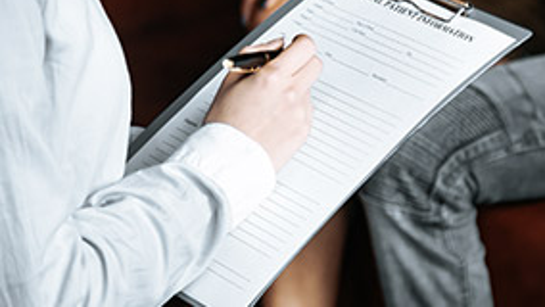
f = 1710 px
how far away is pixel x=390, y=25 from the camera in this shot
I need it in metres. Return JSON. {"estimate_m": 1.67}
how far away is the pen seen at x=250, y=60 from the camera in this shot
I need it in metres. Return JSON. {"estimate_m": 1.61}
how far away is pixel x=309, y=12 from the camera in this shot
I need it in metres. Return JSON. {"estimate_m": 1.71}
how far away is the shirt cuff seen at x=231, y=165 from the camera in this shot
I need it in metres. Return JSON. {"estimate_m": 1.53}
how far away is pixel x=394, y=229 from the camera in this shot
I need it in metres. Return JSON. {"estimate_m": 1.97}
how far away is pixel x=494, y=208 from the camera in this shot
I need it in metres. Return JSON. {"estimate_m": 2.05}
